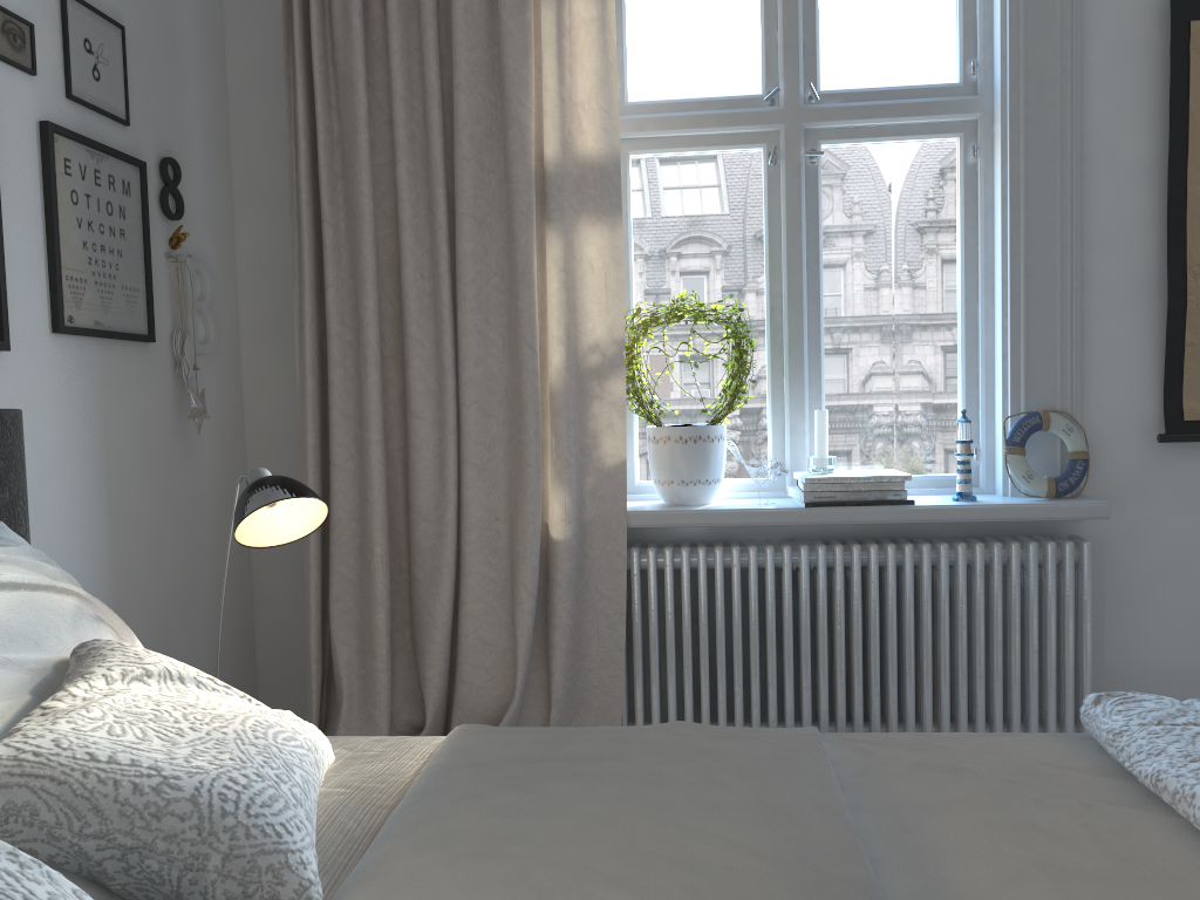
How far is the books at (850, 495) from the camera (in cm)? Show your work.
Endpoints: (792, 496), (907, 498)
True size ≈ 30.1 cm
Size in the image = √((907 − 792)² + (498 − 496)²) = 115 px
Focal length ≈ 1040 px
Depth = focal length × true size / size in the image = 1040 × 30.1 / 115 = 272.2 cm
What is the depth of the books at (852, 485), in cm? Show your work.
Endpoints: (798, 484), (905, 482)
True size ≈ 28.1 cm
Size in the image = √((905 − 798)² + (484 − 482)²) = 107 px
Depth = focal length × true size / size in the image = 1040 × 28.1 / 107 = 273.1 cm
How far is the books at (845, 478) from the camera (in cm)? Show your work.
Endpoints: (793, 477), (911, 476)
True size ≈ 30.7 cm
Size in the image = √((911 − 793)² + (477 − 476)²) = 118 px
Depth = focal length × true size / size in the image = 1040 × 30.7 / 118 = 270.6 cm
